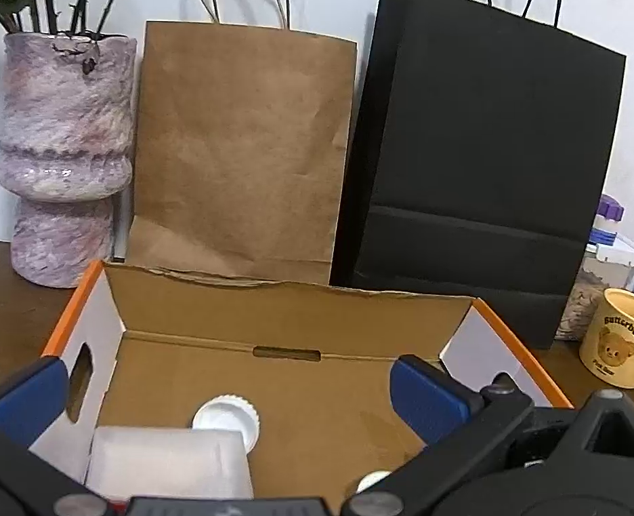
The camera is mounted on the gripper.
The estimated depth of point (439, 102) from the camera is 42.3 centimeters.
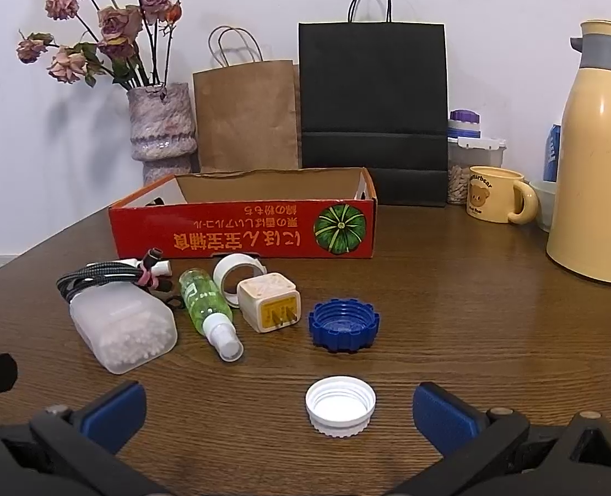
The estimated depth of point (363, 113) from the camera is 67.3 centimeters.
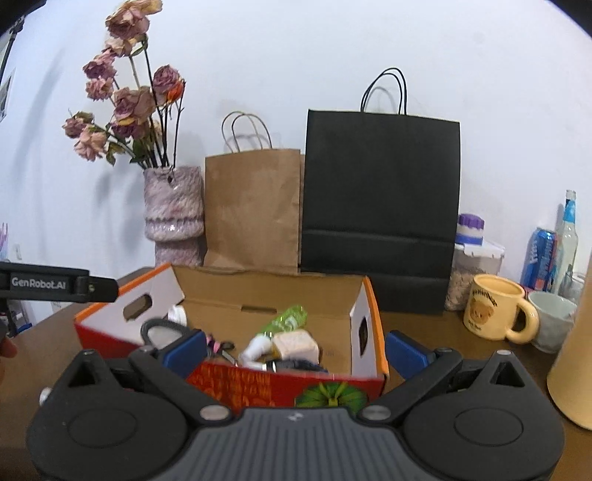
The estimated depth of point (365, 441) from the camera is 4.7 centimeters.
